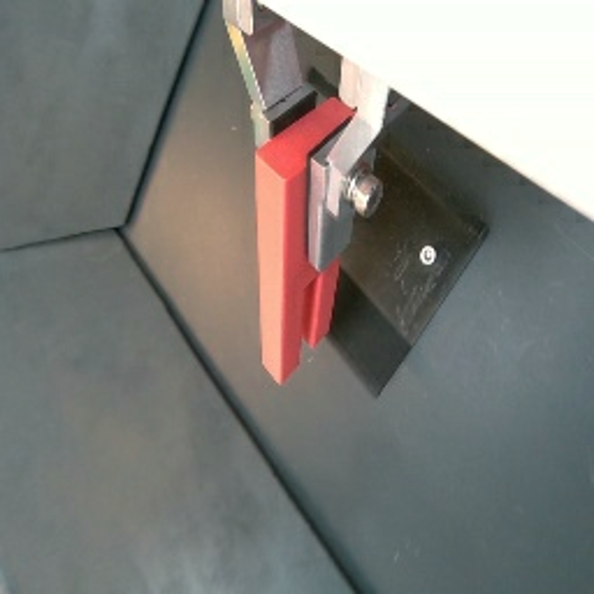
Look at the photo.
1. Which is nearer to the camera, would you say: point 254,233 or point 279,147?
point 279,147
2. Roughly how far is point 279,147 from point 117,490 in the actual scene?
11.7 in
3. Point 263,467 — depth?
12.8 in
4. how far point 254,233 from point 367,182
8.9 in
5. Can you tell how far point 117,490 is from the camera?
12.4 in
